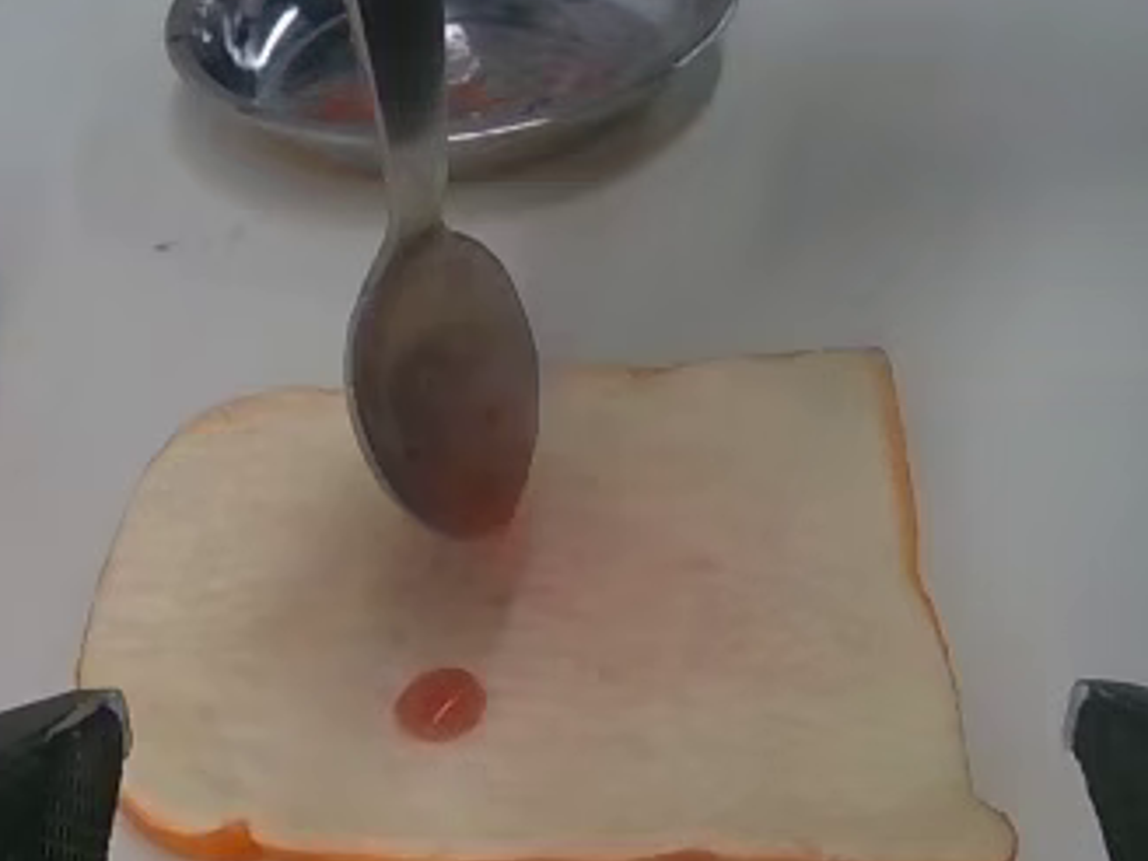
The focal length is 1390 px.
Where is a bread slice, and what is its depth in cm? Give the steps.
Pixel: (624, 656)
Endpoints: (85, 628), (939, 628)
Span in the image = 939 − 85 = 854 px
True span ≈ 13.2 cm
Distance = focal length × true span ÷ span in the image = 1390 × 13.2 ÷ 854 = 21.5 cm
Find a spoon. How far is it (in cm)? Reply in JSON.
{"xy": [435, 358], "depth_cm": 17.1}
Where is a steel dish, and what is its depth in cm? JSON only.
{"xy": [575, 29], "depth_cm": 35.7}
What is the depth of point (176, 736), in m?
0.205
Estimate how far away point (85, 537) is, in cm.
25.3
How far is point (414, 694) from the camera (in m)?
0.207
